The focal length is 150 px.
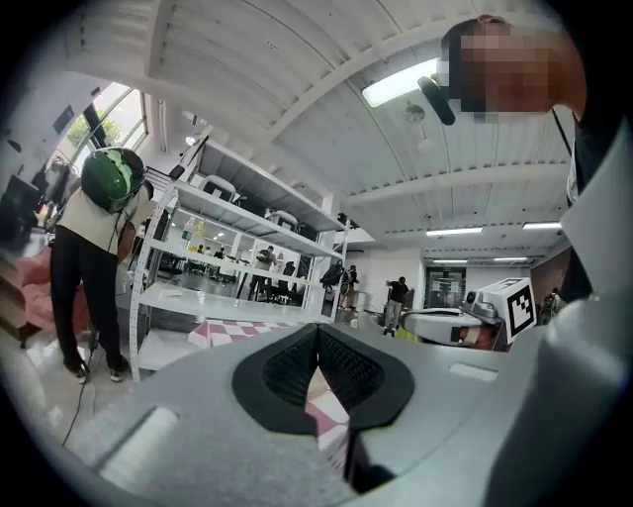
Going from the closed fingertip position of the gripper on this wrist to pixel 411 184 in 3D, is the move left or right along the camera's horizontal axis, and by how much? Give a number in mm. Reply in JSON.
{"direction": "right", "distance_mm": 1699}

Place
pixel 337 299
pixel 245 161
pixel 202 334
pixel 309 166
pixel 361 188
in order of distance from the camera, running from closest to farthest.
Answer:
pixel 202 334 < pixel 245 161 < pixel 337 299 < pixel 309 166 < pixel 361 188

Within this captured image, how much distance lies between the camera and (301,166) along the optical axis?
235.3 centimetres

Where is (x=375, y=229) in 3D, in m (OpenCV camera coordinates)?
(1.804, -0.670, 4.263)

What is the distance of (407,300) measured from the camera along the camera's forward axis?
4452 millimetres

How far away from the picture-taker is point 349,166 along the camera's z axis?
2370 millimetres

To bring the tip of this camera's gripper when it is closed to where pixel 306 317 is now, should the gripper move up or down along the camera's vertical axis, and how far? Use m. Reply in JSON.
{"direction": "down", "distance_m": 0.758}

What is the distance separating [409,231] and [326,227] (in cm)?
328.2

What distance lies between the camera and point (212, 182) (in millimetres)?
1093

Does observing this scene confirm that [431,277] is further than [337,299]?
Yes

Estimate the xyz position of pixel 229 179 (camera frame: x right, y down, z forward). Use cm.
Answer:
(-95.3, -80.4, 144.1)

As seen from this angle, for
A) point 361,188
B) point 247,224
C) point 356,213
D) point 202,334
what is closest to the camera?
point 202,334

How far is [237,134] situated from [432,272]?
8069mm

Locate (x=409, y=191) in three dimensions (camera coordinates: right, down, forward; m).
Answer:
(1.692, -1.071, 2.296)

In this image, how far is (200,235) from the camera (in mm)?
965

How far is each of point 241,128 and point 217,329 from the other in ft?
7.586

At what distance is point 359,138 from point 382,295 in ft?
16.478

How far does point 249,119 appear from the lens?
5.240 ft

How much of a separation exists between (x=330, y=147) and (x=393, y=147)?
93.4 centimetres

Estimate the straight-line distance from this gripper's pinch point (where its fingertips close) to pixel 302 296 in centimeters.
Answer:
305.5

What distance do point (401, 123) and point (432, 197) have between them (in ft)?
5.789

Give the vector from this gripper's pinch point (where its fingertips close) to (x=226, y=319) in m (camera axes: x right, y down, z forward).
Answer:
(-0.655, 0.446, 0.837)

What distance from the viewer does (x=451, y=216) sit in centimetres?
274.2

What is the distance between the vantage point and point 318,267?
97.65 inches

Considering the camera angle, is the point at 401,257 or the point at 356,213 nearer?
the point at 356,213

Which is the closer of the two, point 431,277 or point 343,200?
point 343,200

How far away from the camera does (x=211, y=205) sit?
3.509 feet
